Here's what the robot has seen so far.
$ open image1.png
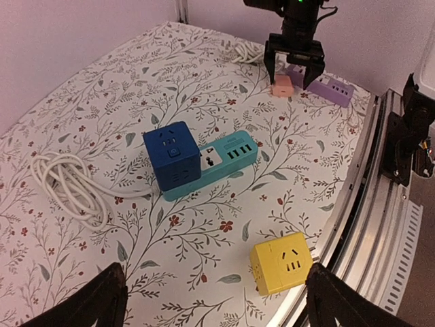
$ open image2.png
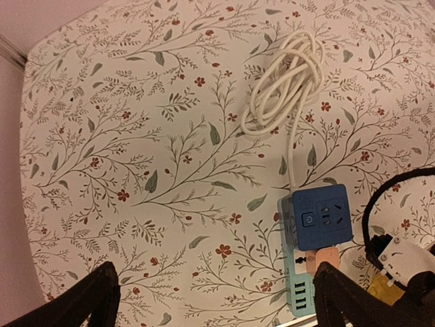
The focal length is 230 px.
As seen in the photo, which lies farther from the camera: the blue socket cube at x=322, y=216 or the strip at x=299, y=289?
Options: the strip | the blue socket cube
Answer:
the strip
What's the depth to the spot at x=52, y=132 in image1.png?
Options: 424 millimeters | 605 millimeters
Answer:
424 millimeters
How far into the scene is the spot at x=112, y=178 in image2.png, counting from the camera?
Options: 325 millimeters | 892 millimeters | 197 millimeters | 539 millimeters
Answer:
325 millimeters
